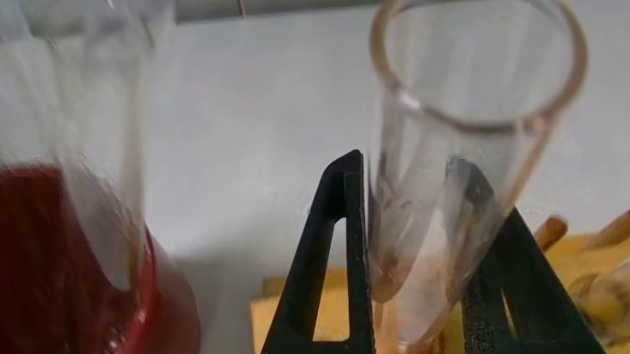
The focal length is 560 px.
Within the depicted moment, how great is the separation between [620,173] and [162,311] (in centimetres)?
22.9

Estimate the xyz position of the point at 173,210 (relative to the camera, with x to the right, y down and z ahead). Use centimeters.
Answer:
(-6.7, 1.6, 27.3)

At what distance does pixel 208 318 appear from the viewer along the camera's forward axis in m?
0.248

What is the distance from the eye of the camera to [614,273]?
159 millimetres

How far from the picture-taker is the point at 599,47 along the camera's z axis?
0.306 metres

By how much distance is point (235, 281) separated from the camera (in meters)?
0.255

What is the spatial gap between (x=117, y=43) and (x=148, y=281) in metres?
0.201

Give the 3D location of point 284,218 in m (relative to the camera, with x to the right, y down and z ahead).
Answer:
(-0.014, 0.020, 0.268)

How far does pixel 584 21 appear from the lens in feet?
1.035

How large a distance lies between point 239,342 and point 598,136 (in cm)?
20.8

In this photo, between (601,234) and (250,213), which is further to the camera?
(250,213)

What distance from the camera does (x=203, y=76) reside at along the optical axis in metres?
0.309

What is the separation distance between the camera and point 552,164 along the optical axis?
274 millimetres

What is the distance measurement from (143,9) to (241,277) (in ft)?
0.547

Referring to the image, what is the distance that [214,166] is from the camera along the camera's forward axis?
0.283 metres

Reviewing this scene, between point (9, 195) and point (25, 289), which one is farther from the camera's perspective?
point (25, 289)

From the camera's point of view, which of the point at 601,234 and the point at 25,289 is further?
the point at 25,289
